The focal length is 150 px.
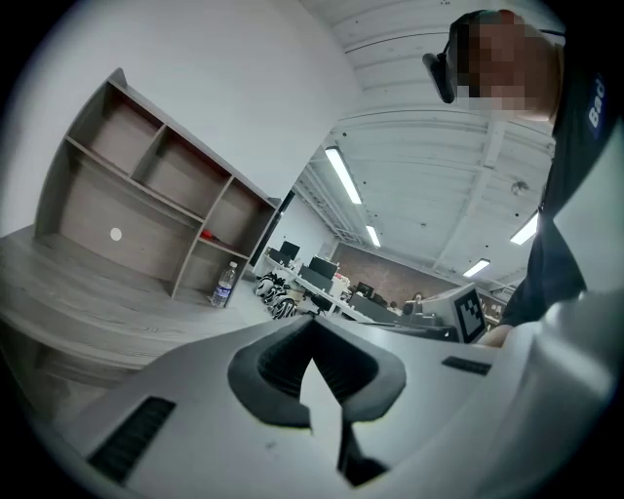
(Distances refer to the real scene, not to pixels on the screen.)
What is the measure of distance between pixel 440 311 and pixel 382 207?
3395mm

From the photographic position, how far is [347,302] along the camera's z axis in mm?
2464

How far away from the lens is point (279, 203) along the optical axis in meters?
0.695

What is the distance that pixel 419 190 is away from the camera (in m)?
2.041

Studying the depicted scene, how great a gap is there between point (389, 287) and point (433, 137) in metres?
4.340

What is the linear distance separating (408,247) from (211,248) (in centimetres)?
487.6

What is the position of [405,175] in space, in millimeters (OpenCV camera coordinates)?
(1448, -1136, 1960)

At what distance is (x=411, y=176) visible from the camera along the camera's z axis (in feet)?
6.229

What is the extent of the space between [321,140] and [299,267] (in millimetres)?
2670

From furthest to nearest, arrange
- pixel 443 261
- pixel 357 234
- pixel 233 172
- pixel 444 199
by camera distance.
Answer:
pixel 357 234 → pixel 443 261 → pixel 444 199 → pixel 233 172

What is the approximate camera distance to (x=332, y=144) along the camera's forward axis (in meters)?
2.082

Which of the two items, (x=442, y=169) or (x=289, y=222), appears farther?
(x=289, y=222)

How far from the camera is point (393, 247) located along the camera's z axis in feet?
15.263

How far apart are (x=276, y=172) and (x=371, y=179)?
2310 millimetres

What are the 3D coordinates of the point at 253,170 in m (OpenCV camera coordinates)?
(-0.297, -0.388, 0.652)

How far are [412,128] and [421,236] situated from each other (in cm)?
274.0

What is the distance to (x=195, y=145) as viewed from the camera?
35.4cm

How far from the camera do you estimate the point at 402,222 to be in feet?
10.412

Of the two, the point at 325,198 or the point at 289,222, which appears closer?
the point at 325,198

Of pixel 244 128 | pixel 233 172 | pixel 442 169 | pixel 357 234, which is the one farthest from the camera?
pixel 357 234

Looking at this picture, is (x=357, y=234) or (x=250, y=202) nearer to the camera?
(x=250, y=202)

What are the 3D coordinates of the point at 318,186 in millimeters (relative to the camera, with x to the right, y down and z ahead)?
(131, -1464, 3349)

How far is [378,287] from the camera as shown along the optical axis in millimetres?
4634
